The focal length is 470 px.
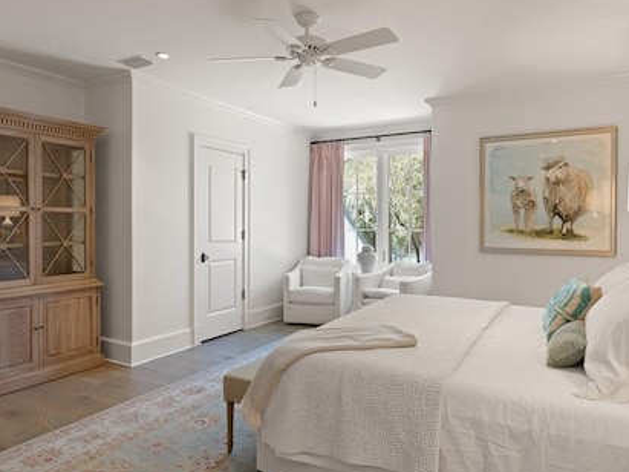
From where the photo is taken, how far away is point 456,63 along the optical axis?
386 cm

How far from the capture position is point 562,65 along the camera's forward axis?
392cm

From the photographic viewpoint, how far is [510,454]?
1633 millimetres

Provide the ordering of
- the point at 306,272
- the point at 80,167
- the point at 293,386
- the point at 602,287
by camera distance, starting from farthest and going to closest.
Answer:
1. the point at 306,272
2. the point at 80,167
3. the point at 602,287
4. the point at 293,386

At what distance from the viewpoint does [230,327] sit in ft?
18.0

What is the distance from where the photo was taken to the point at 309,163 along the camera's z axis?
270 inches

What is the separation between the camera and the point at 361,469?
1.90 m

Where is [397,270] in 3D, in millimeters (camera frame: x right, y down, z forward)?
(1033, 426, 5899)

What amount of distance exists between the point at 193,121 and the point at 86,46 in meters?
1.47

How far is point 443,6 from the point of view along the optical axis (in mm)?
2831

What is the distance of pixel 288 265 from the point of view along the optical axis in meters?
6.56

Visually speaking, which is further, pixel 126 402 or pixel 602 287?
pixel 126 402

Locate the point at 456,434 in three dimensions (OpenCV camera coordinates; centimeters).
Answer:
(51, 71, 172)

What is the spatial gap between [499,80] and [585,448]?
3.62 metres

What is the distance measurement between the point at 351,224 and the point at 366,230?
0.25 m

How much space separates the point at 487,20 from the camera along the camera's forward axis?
3038 millimetres

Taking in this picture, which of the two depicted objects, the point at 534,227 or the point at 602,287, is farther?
the point at 534,227

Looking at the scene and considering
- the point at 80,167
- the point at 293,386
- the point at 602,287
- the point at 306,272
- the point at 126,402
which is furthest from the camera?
the point at 306,272

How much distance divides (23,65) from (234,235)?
2.68 m

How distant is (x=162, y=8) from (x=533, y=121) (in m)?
3.58

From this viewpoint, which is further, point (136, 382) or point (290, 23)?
point (136, 382)

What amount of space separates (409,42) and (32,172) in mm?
3182

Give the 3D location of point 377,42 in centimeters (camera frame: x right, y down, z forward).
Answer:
(34, -106, 253)
